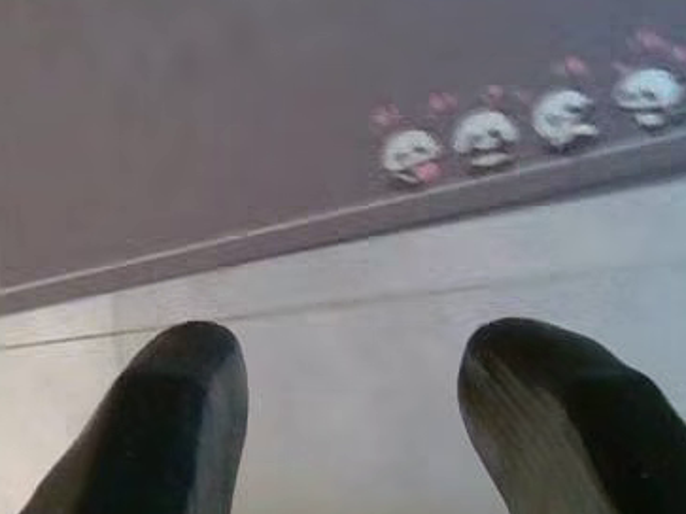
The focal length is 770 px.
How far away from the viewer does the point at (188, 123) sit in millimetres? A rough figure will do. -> 712 mm
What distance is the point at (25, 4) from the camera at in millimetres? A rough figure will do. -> 789 mm
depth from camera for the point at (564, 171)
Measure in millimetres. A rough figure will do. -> 605 mm
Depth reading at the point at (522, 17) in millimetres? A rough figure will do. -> 626 mm
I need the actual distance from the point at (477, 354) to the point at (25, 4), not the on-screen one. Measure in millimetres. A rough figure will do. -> 818 mm
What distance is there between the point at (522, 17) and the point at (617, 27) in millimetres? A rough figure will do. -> 72 mm
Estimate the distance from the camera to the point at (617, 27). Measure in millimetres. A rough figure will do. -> 604 mm
